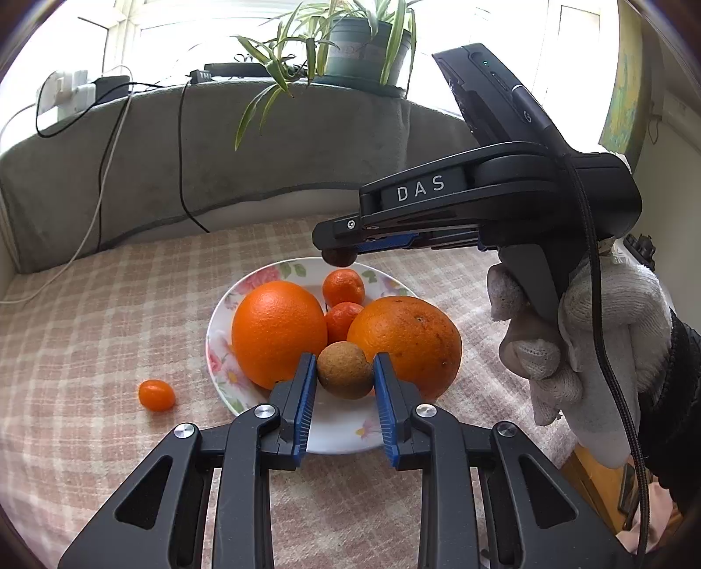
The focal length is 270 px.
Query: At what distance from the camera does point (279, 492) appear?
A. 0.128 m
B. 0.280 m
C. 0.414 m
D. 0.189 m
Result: A.
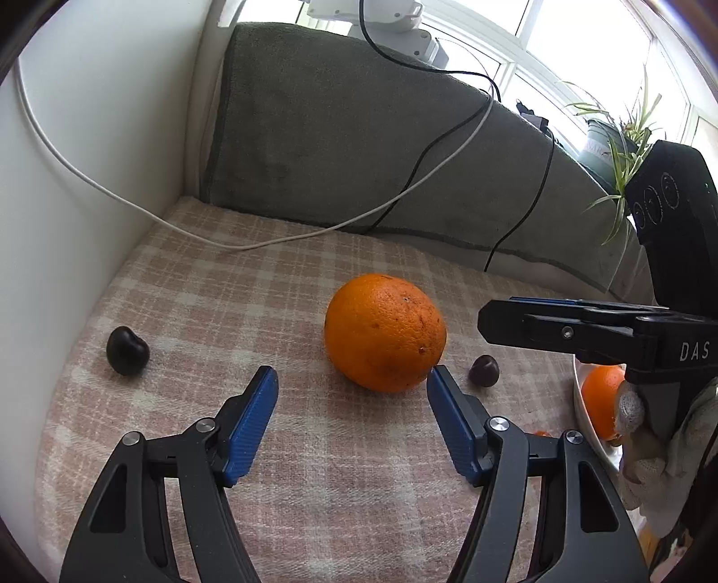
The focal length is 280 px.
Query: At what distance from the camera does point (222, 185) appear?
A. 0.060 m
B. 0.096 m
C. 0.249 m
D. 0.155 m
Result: C.
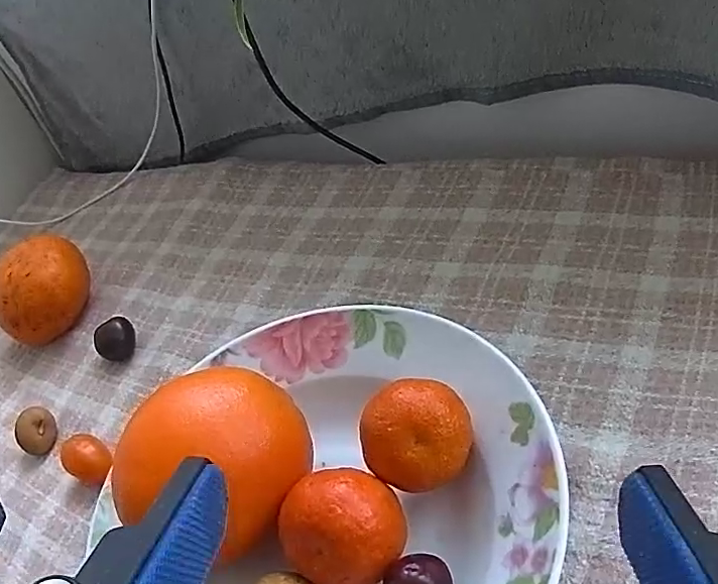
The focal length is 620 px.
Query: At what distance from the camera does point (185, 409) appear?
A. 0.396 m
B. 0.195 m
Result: B.
